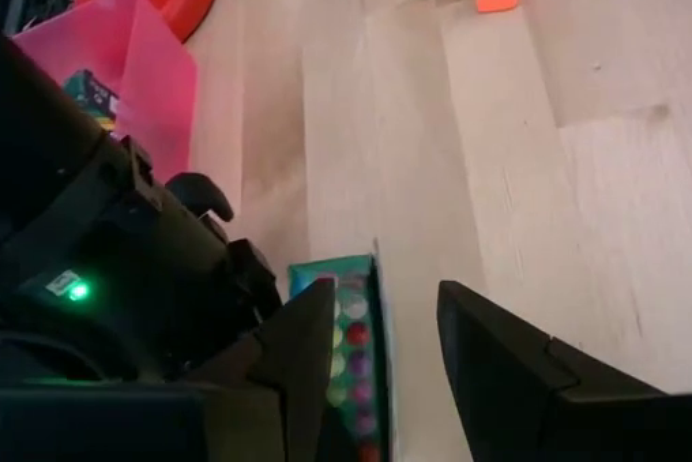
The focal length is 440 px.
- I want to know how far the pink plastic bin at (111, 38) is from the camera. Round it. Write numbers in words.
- Thirty-two centimetres
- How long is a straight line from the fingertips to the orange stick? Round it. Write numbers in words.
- Twenty-two centimetres
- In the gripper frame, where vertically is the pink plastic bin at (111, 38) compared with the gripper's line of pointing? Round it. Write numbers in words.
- Seven centimetres up
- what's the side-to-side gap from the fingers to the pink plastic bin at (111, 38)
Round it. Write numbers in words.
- Eighteen centimetres to the left
